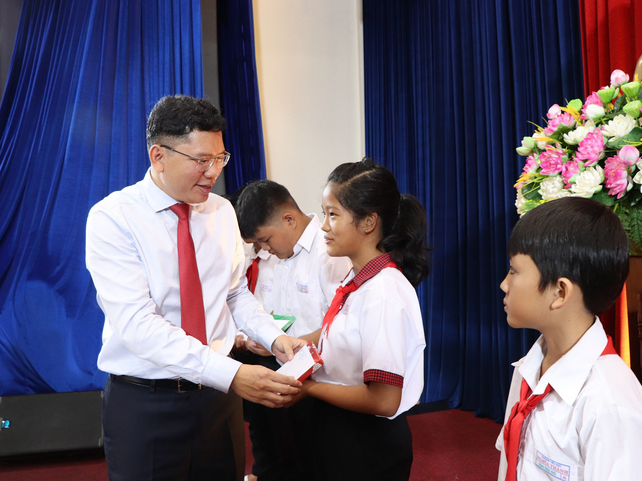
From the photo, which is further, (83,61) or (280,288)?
(83,61)

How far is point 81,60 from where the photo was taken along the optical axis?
11.6ft

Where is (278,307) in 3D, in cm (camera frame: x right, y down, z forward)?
(-21, 34, 257)

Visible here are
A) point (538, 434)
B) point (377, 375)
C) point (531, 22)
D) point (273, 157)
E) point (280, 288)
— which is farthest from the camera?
point (273, 157)

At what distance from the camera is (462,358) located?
3730mm

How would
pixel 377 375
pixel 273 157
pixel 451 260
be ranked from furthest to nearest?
pixel 273 157 > pixel 451 260 > pixel 377 375

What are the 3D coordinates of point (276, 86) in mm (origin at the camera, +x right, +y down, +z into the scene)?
(-387, -1356, 4502)

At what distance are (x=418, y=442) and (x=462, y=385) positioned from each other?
2.50 ft

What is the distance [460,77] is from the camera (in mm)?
3704

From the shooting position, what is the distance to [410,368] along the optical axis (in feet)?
4.89

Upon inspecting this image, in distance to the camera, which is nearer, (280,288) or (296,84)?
(280,288)

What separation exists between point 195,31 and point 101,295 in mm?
2787

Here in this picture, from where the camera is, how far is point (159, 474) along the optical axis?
1.49m

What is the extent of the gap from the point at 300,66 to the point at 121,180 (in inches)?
75.8

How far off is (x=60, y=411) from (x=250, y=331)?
6.31 ft

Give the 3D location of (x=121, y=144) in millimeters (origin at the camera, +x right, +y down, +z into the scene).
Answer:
(-1396, -673, 3613)

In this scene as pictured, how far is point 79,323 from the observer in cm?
355

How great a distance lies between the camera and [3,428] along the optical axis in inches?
117

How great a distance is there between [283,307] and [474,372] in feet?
5.89

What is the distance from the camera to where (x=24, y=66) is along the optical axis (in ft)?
11.3

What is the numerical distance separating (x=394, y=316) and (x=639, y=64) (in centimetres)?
110

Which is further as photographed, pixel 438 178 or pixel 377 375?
pixel 438 178

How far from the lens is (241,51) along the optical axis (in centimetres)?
408
